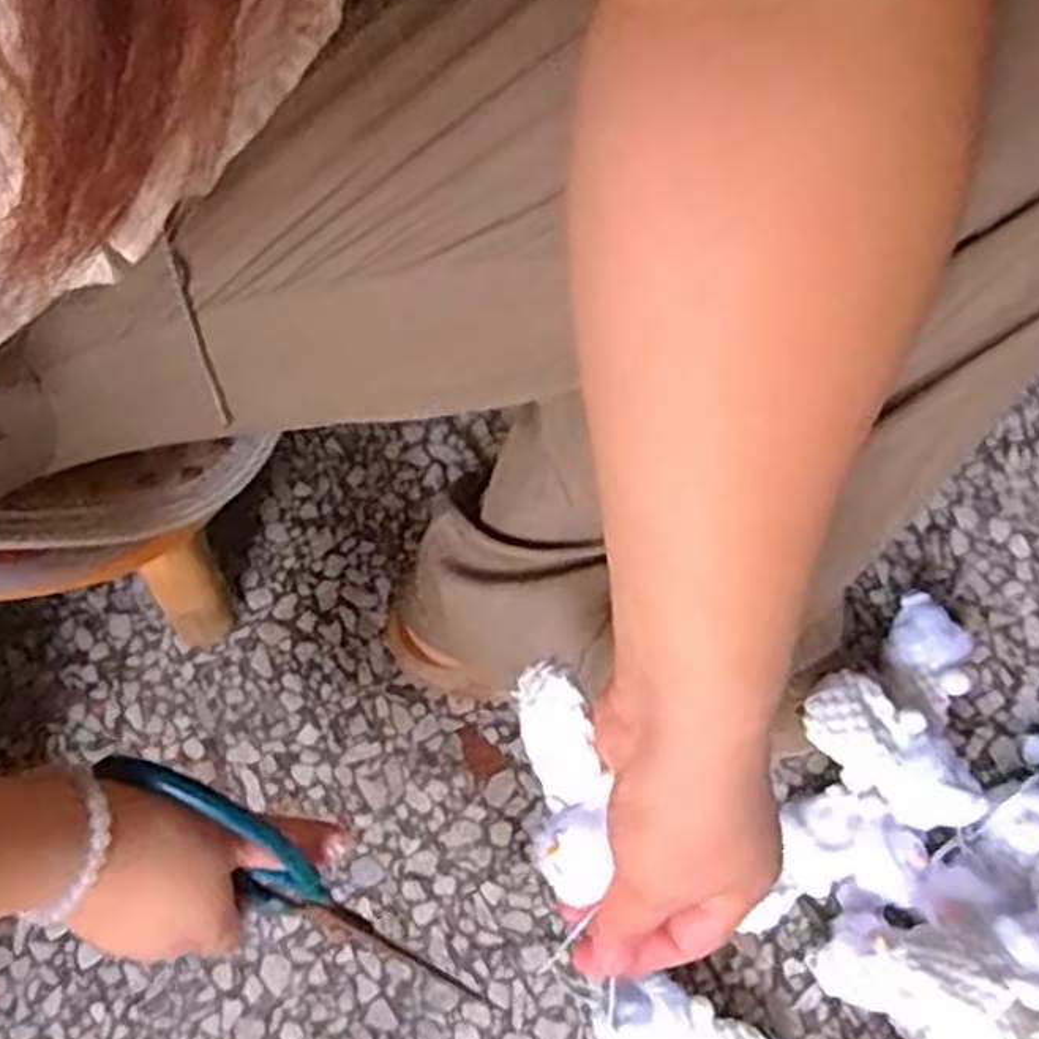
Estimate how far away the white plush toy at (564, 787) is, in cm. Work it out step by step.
Opposite edges: (553, 665), (584, 911)
Real size ≈ 8.8 cm
Size in the image = √((584 - 553)² + (911 - 665)²) = 248 px
Focal length ≈ 1060 px
Depth = focal length · real size / size in the image = 1060 · 8.8 / 248 = 37.6 cm
